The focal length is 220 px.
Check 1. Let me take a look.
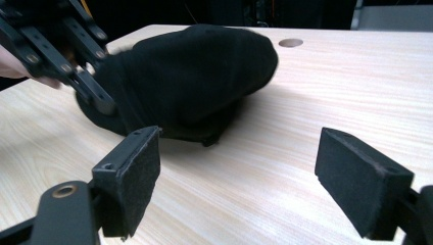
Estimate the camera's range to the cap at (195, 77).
20.2 cm.
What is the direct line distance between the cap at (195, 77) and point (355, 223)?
16.1 cm.
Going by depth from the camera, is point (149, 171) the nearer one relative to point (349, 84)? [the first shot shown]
Yes.
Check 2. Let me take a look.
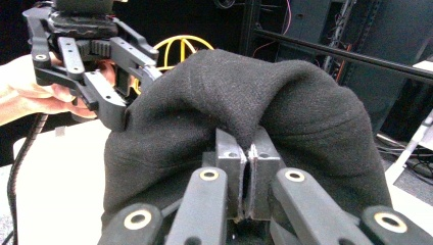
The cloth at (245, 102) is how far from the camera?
8.5 cm.
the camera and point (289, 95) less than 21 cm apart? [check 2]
Yes.
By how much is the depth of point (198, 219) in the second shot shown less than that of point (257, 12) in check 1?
168.8 cm.
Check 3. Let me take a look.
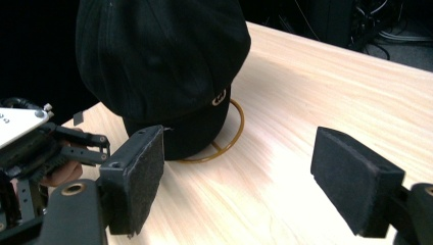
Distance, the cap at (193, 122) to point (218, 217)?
12.7 cm.
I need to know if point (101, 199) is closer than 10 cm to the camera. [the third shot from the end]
Yes.
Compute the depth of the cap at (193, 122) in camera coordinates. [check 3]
27.7 cm.
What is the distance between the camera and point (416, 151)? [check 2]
169.6 cm.
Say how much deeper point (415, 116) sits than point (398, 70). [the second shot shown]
85.1 cm.
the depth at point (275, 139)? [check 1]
25.6 cm.
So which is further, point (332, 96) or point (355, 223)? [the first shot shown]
Point (332, 96).
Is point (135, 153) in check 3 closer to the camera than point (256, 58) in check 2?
Yes.
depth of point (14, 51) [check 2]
88.0 cm.
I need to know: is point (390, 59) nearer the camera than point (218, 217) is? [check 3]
No.
